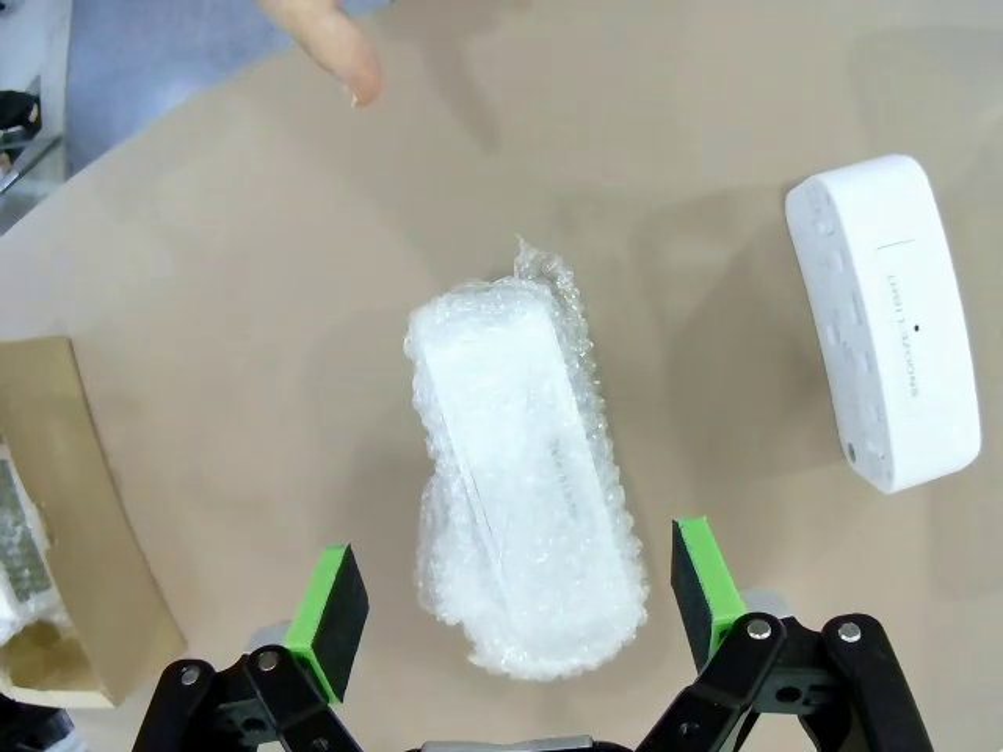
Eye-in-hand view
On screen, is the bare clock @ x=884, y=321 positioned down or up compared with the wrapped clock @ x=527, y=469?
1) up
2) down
1
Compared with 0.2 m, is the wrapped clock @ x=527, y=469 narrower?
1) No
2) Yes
2
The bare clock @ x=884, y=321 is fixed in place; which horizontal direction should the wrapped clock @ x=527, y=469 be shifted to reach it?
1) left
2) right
2
